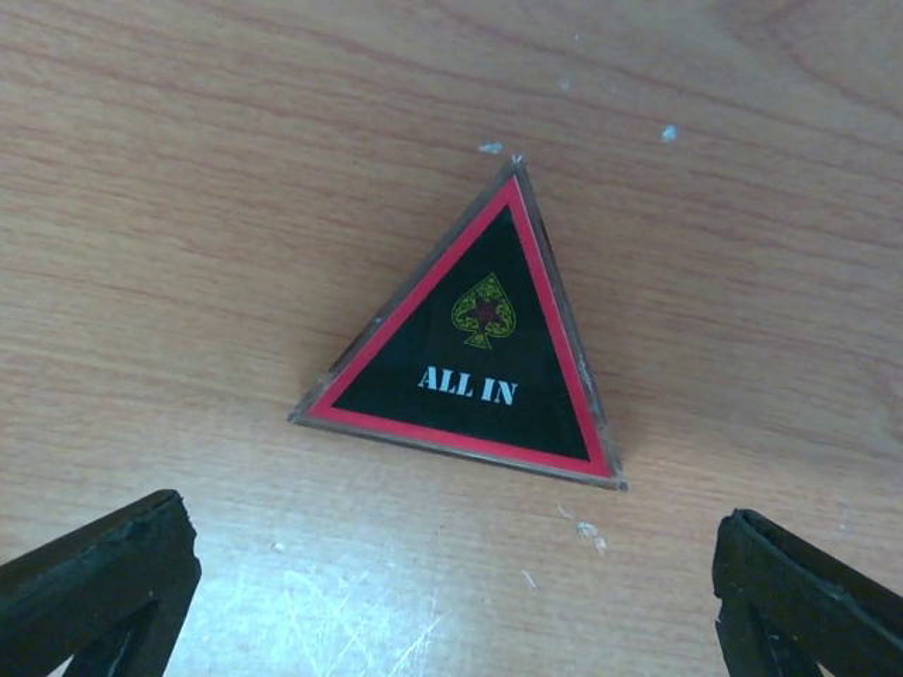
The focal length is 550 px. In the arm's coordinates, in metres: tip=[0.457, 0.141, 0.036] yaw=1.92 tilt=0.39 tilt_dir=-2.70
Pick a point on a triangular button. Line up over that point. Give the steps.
Triangular button: at (469, 367)
Where the gripper would land: (464, 474)
Error right in the picture ≈ 0.002 m
Error up in the picture ≈ 0.025 m
Picture right, in the arm's axes = (cos(yaw), sin(yaw)) = (cos(1.92), sin(1.92)) = (-0.342, 0.940)
Picture up, in the arm's axes = (-sin(yaw), cos(yaw)) = (-0.940, -0.342)
Move = error right * picture right + error up * picture up = 0.002 * (-0.342, 0.940) + 0.025 * (-0.940, -0.342) = (-0.024, -0.007) m
Target = tip + move = (0.457, 0.141) + (-0.024, -0.007) = (0.433, 0.134) m
Distance to move = sqrt((-0.024)^2 + (-0.007)^2) = 0.025 m
Lined up before moving (within 0.02 m)? 0.025 >= 0.02, so no
